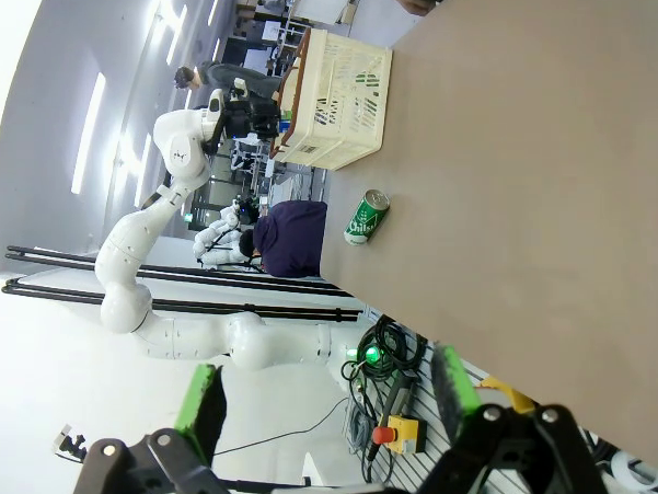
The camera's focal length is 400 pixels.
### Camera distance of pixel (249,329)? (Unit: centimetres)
approx. 96.2 centimetres

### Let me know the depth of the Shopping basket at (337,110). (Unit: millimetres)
approx. 801 millimetres

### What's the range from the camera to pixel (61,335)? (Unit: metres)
approx. 1.390 metres

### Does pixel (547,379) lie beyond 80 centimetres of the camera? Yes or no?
no

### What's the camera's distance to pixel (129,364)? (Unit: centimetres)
approx. 143.2 centimetres

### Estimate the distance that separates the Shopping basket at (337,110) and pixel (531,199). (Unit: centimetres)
approx. 51.6 centimetres

